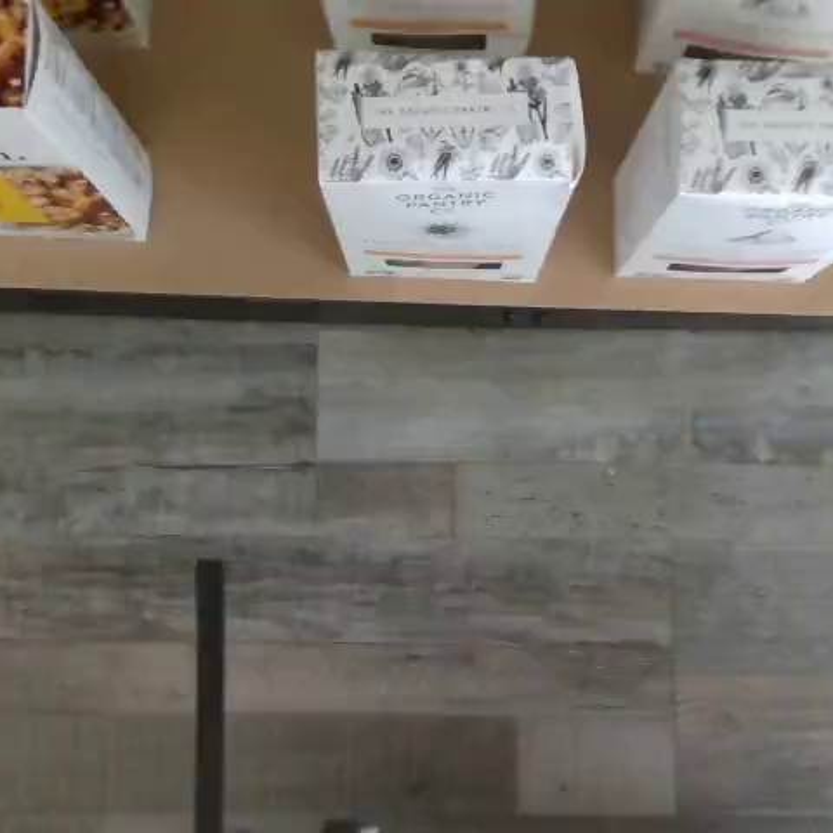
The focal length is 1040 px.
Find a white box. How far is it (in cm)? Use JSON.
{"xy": [452, 160], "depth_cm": 48.7}
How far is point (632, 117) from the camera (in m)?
0.681
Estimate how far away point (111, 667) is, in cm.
71.4
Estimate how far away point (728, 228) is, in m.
0.543
